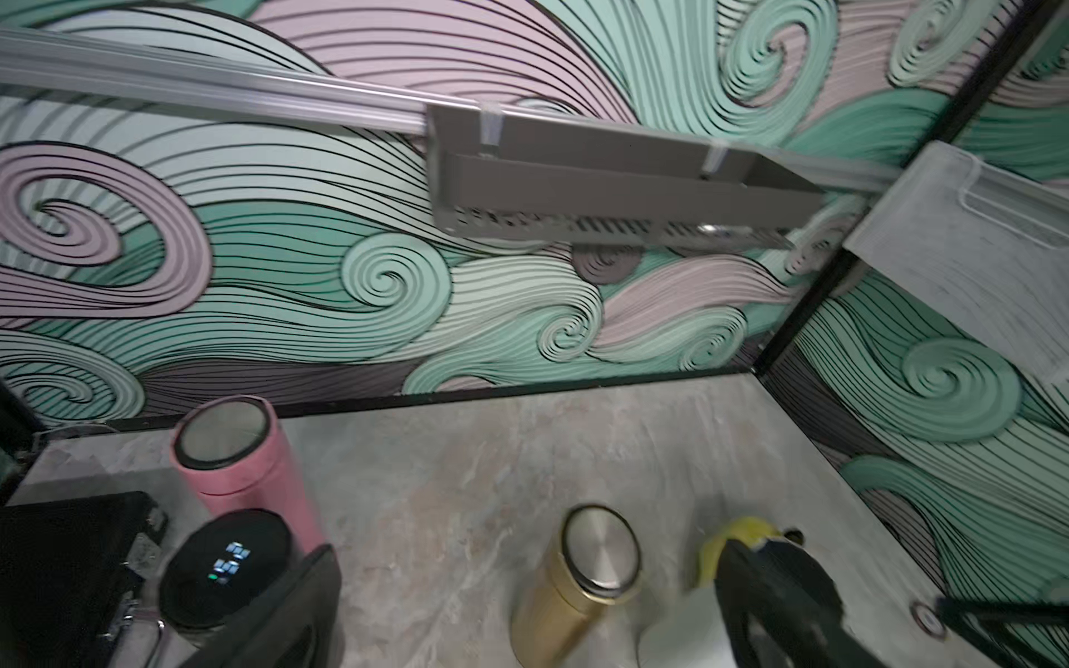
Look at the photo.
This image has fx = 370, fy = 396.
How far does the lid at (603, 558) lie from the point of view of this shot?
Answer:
Approximately 25.5cm
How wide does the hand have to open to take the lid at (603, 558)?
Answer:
Approximately 5.4cm
